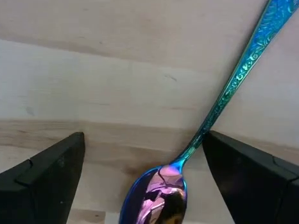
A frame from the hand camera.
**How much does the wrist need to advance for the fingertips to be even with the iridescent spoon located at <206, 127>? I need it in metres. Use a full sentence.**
Along the tool axis, the iridescent spoon located at <206, 127> sits beyond the tool tip by 0.010 metres.

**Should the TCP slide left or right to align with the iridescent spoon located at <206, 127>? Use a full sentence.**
With respect to the fingers, the iridescent spoon located at <206, 127> is located on the right.

